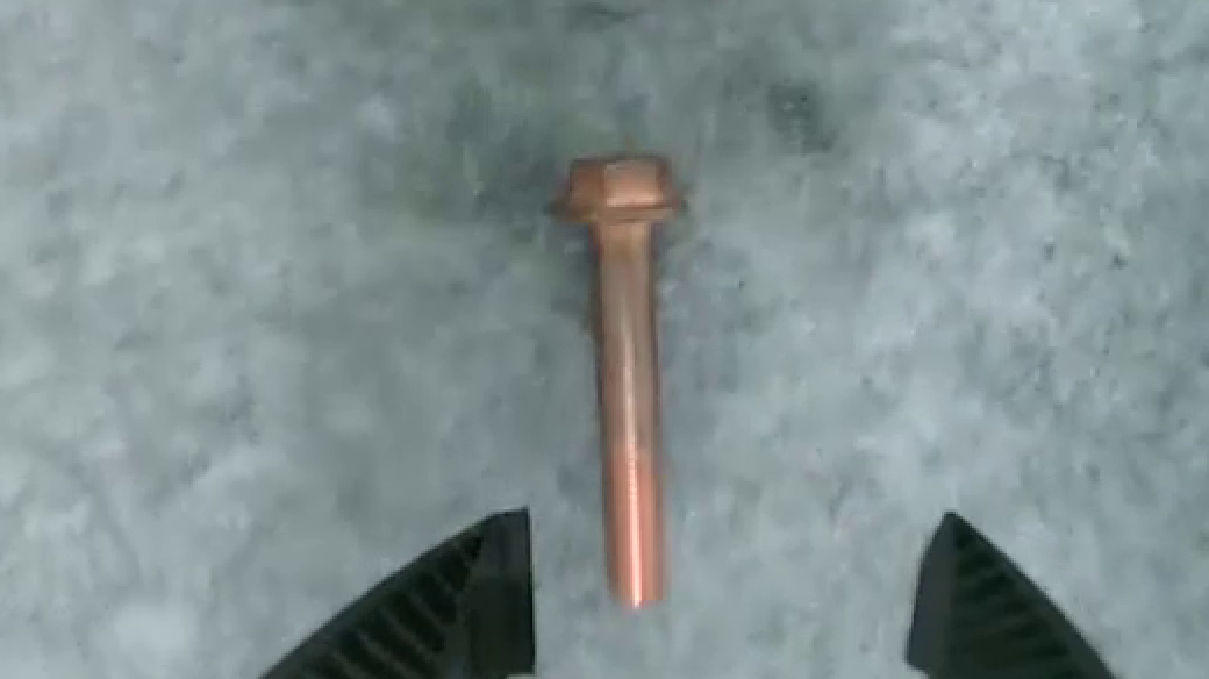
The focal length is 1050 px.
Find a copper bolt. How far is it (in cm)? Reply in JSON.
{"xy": [628, 391], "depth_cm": 17.0}
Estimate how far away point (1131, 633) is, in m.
0.192
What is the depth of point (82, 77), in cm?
16.8
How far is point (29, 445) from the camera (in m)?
0.177
